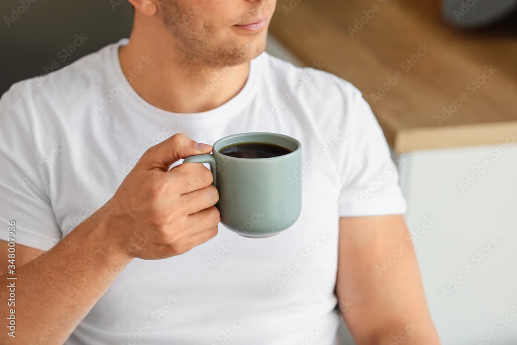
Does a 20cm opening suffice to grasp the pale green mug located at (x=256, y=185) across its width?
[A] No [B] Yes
[B] Yes
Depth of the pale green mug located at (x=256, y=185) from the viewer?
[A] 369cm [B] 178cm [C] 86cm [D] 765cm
[C] 86cm
